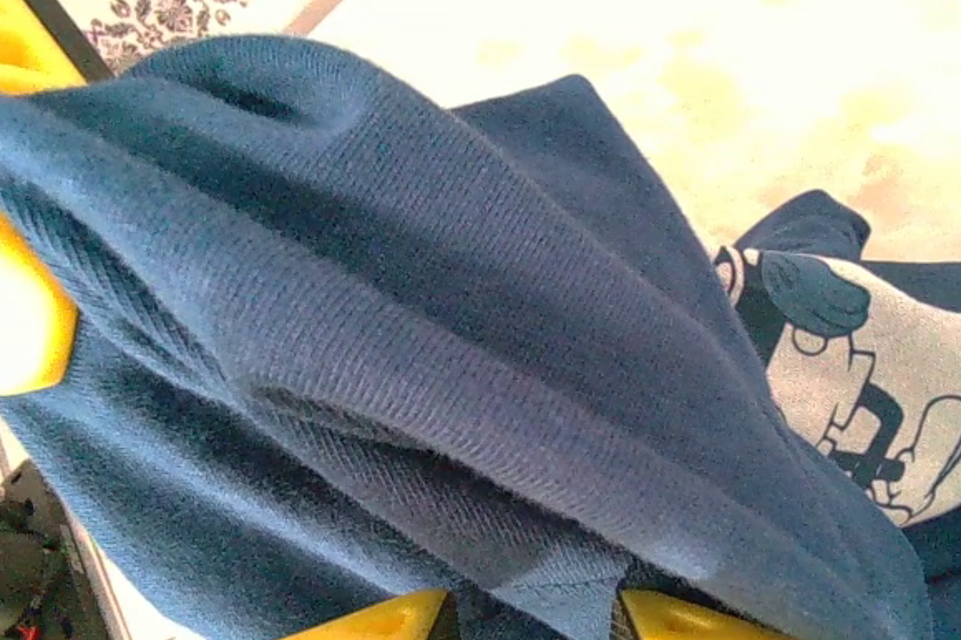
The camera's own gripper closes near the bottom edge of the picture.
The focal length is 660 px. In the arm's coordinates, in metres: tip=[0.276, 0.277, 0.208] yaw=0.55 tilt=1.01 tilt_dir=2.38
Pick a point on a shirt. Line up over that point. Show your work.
Shirt: pixel (415, 304)
Going straight down, the gripper lands at: (535, 623)
Error right in the image ≈ 0.004 m
Error up in the image ≈ 0.026 m
Image right, in the arm's axes = (cos(yaw), sin(yaw)) = (cos(0.55), sin(0.55)) = (0.853, 0.523)
Image up, in the arm's axes = (-sin(yaw), cos(yaw)) = (-0.523, 0.853)
Move = error right · image right + error up · image up = 0.004 · (0.853, 0.523) + 0.026 · (-0.523, 0.853) = (-0.010, 0.024) m
New position = tip + move = (0.276, 0.277) + (-0.010, 0.024) = (0.266, 0.301) m
Distance to move = √((-0.010)² + 0.024²) = 0.026 m
Lined up already (within 0.02 m)? 0.026 ≥ 0.02, so no
